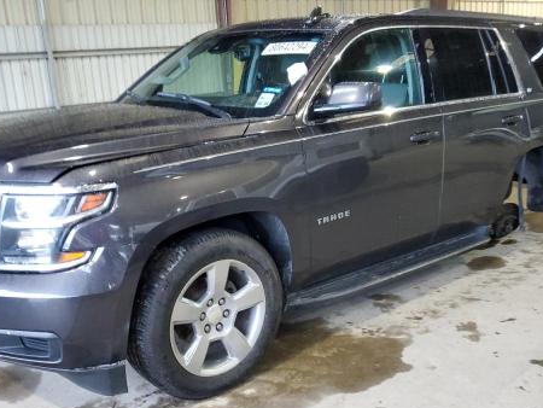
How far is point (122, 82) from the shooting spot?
956 centimetres

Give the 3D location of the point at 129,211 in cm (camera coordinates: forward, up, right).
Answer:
(232, -3, -53)

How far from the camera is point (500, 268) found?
4.31 m

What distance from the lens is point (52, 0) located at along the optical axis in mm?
8730

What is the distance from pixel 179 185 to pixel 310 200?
74 centimetres

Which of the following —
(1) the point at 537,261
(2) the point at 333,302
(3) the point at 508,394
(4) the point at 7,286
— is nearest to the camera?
(4) the point at 7,286

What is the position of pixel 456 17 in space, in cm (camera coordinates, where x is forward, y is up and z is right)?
(389, 115, 114)

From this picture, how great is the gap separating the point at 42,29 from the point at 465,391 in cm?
781

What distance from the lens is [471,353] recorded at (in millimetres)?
3116

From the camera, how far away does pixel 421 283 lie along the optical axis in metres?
4.08

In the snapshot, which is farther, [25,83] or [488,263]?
[25,83]

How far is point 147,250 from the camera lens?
2393 mm

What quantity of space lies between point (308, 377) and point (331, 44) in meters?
1.64

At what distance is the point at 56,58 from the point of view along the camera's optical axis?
883 cm

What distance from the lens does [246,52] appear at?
11.6 ft

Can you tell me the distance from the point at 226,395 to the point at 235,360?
16 centimetres

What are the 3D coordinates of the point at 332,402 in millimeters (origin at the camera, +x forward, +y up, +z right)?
(2713, -868, 266)

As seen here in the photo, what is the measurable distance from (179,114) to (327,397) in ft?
4.88

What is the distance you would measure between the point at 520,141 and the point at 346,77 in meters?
1.58

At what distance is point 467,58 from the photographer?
12.7ft

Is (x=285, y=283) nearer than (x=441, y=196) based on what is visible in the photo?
Yes

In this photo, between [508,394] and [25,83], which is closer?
[508,394]

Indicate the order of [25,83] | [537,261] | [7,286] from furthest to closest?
[25,83], [537,261], [7,286]
